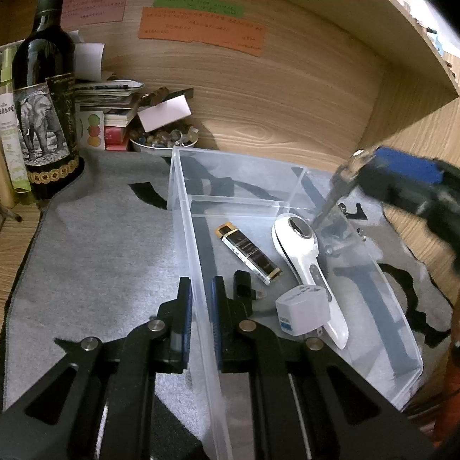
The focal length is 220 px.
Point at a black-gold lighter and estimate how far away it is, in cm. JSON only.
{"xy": [250, 253], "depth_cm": 20.7}
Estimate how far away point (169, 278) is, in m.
0.185
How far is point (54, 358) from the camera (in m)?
0.111
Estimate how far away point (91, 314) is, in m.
0.145
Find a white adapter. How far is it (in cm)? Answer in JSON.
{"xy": [303, 313], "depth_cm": 14.0}
